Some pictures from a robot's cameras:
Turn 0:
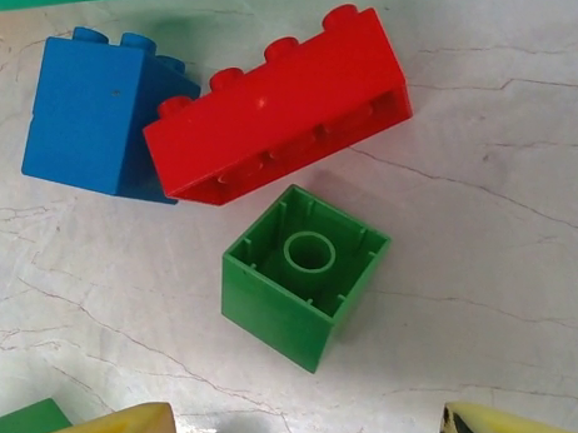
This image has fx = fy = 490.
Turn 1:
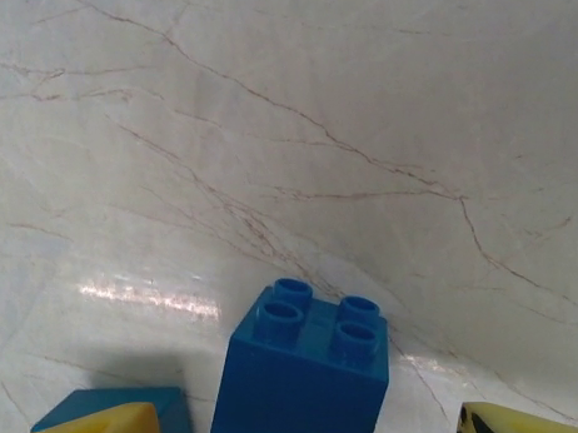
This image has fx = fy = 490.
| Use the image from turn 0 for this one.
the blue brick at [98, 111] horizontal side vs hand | Left |
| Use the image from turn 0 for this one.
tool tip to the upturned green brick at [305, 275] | 39 millimeters |
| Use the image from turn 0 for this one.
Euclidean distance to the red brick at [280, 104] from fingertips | 70 millimeters |
